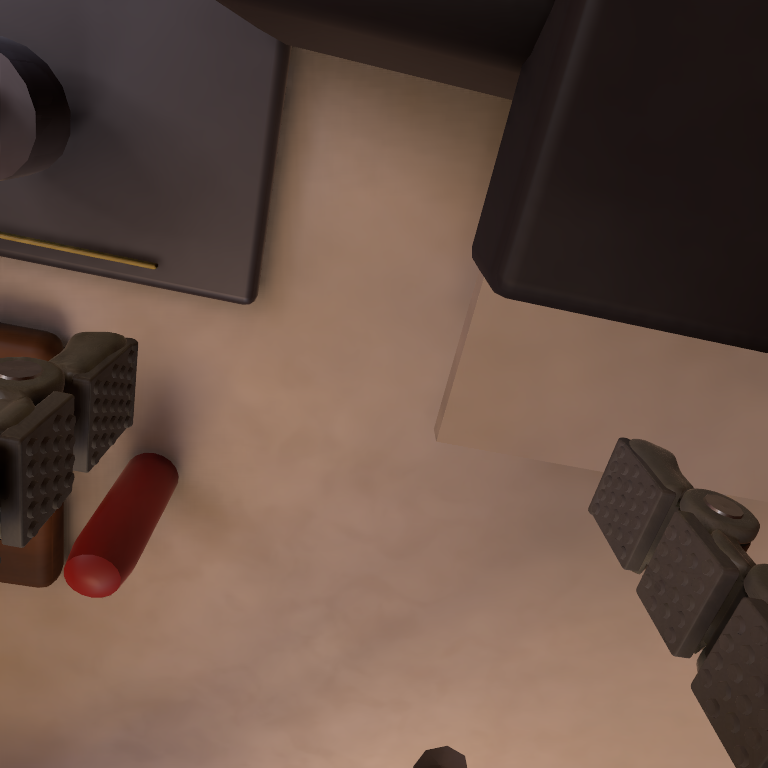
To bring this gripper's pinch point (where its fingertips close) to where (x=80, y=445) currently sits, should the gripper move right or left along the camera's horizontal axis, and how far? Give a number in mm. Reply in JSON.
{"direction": "left", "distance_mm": 60}

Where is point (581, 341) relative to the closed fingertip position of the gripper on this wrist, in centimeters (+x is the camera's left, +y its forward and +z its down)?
(-7.1, 6.5, -2.6)

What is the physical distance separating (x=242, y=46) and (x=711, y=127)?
0.173 meters

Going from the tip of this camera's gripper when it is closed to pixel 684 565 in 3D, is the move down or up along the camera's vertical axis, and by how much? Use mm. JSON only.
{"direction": "down", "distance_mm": 24}

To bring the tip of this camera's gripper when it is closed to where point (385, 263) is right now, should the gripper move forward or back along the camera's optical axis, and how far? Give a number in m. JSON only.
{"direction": "forward", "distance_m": 0.113}

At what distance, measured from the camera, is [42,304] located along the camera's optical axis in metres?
0.267

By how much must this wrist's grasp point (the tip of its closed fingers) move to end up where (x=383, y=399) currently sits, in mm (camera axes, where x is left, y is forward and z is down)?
(-1, 140, -4)

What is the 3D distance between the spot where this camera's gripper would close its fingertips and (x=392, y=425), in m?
0.146

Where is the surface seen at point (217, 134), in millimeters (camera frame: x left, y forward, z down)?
(62, 228, -93)

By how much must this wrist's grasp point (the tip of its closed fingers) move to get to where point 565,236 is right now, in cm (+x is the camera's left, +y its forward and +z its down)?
(-3.4, -4.0, -3.7)

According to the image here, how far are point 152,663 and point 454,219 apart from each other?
304 mm

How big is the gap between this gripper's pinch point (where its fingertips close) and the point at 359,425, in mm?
146

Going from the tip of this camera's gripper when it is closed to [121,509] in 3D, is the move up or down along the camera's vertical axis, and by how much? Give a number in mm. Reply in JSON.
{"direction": "down", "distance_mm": 42}

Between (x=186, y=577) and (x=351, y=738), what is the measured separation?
16.0cm

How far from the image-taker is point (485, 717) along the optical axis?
0.383m

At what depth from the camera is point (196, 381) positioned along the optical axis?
28.3 centimetres

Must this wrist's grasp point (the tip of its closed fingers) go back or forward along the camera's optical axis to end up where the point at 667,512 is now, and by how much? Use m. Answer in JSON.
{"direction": "back", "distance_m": 0.018}

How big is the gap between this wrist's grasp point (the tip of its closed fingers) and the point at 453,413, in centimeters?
8.1

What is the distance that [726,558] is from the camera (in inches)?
4.34

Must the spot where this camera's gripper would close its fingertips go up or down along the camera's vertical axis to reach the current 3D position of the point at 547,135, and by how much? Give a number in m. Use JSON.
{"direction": "up", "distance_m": 0.053}
